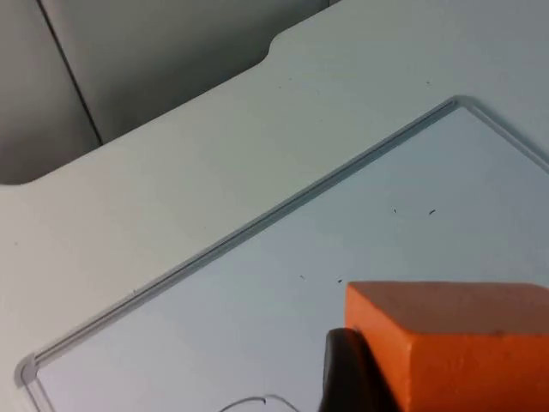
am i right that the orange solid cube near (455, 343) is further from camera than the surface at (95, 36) no
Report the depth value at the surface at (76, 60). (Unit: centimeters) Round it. 60 centimeters
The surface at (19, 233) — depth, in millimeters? 570 millimeters
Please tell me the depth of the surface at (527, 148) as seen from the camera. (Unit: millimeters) 632 millimeters
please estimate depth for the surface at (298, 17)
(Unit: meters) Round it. 0.78 meters
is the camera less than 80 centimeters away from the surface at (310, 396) yes
